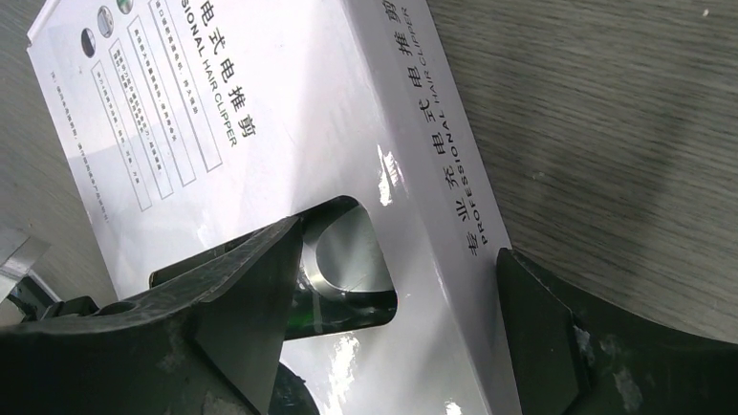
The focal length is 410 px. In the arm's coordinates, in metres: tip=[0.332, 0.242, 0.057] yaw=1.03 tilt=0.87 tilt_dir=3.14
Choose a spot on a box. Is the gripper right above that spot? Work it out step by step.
Box: pixel (251, 98)
Where the gripper would land: (399, 256)
Offset right in the image ≈ -0.060 m
Offset up in the image ≈ 0.057 m
Image right, in the arm's axes = (cos(yaw), sin(yaw)) = (cos(1.03), sin(1.03)) = (0.515, 0.857)
Image up, in the arm's axes = (-sin(yaw), cos(yaw)) = (-0.857, 0.515)
Move = offset right × image right + offset up × image up = -0.060 × (0.515, 0.857) + 0.057 × (-0.857, 0.515) = (-0.080, -0.022) m
Goal = tip + move = (0.332, 0.242) + (-0.080, -0.022) = (0.252, 0.220) m
Length of the move = √((-0.080)² + (-0.022)²) = 0.083 m
Lined up (within 0.02 m)? 0.083 ≥ 0.02, so no
